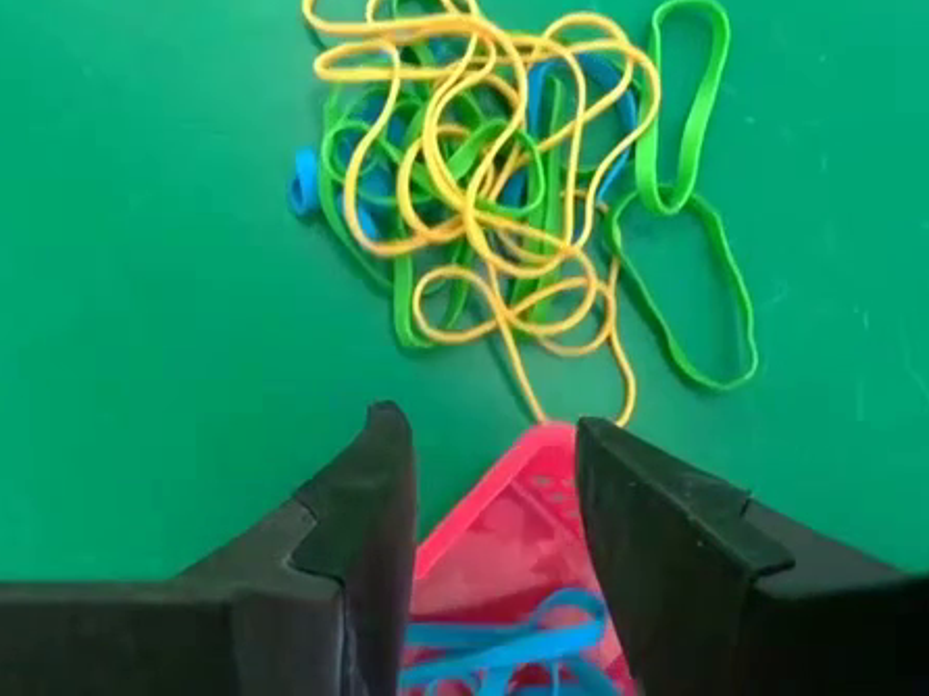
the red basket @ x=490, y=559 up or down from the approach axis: down
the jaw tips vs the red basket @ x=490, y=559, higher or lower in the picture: higher
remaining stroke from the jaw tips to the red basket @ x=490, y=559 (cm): 7.1
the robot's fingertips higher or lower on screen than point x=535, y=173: lower
